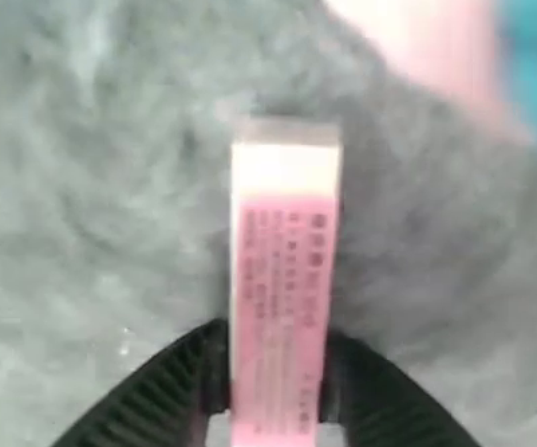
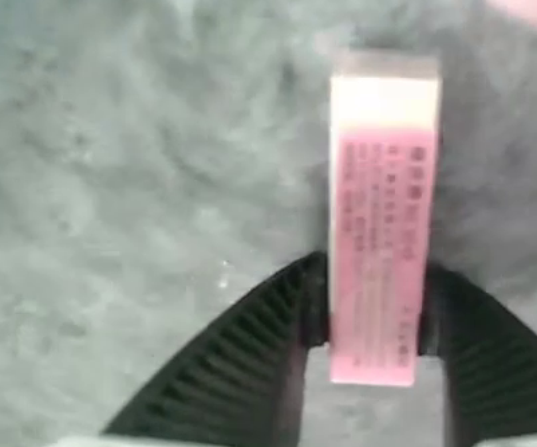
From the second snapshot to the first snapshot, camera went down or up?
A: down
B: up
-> B
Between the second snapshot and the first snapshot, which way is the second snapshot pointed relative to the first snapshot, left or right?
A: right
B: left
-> B
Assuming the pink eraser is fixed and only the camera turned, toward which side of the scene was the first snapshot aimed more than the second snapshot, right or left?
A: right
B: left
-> A
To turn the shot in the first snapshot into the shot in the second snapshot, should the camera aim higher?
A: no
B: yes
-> A
